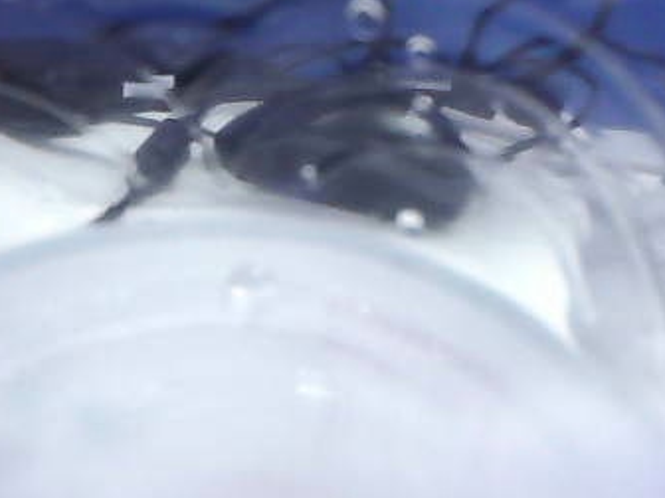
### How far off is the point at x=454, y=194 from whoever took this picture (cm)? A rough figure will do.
The depth is 34 cm.

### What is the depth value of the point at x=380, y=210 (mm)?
Estimated at 334 mm.

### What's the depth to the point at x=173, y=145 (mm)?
About 351 mm.

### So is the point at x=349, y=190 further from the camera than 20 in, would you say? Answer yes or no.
no

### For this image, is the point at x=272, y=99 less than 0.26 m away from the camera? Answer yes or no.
no

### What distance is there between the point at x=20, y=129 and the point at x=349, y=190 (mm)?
I'd say 144 mm.

